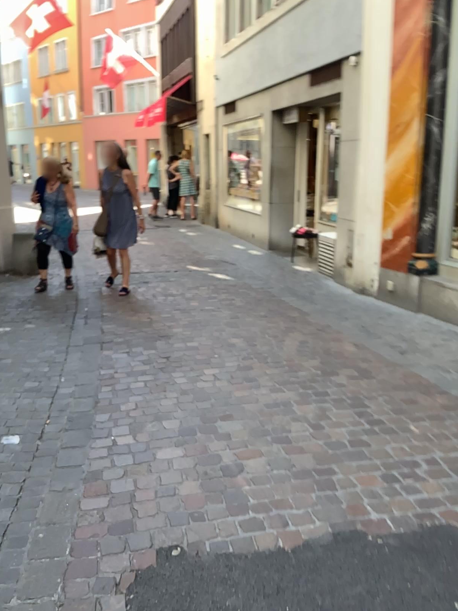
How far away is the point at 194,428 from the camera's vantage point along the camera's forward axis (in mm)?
3266

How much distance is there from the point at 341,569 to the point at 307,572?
4.7 inches

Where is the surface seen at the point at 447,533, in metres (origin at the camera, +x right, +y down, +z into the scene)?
(0.83, 0.87, 2.32)

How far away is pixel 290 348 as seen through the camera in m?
4.67

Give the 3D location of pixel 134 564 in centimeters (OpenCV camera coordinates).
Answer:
(-33, 92, 215)

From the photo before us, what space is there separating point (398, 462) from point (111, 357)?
7.77 ft

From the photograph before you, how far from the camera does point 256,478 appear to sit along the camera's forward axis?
2724mm

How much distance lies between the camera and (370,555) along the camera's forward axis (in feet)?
7.14

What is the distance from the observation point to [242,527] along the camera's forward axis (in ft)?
7.77

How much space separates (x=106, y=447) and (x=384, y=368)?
2.12 meters

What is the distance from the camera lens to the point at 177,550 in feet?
7.32

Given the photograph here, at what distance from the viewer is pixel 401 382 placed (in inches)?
158

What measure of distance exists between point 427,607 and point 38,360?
3285mm

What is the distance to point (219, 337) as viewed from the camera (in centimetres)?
498

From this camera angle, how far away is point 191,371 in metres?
4.18

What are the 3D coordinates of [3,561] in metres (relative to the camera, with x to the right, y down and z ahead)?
(-0.82, 0.93, 2.20)
